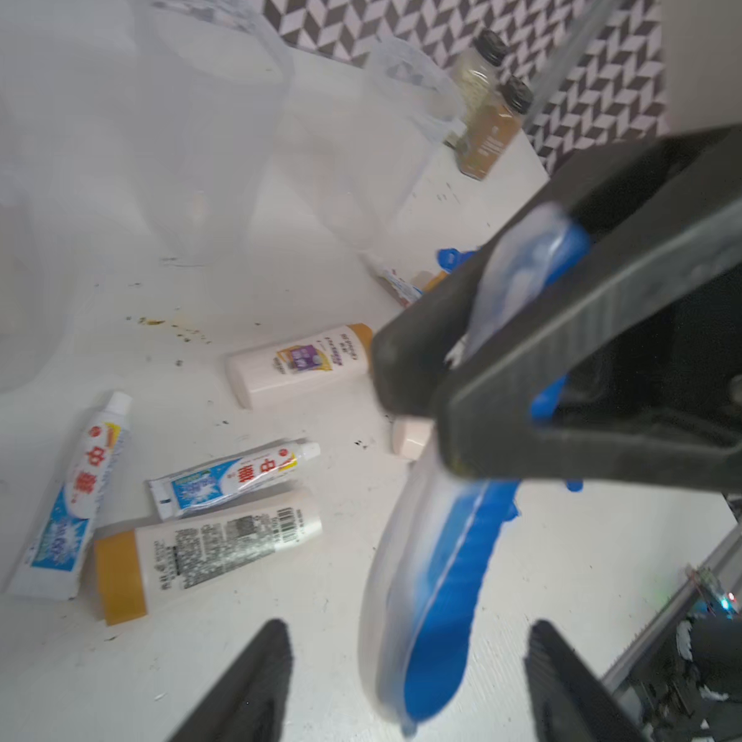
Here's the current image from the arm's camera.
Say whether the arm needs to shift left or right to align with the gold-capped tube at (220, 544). Left
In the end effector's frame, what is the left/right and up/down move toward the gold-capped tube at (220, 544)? Left: 3.7 in and down: 3.7 in
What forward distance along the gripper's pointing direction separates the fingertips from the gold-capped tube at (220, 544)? 4.5 in
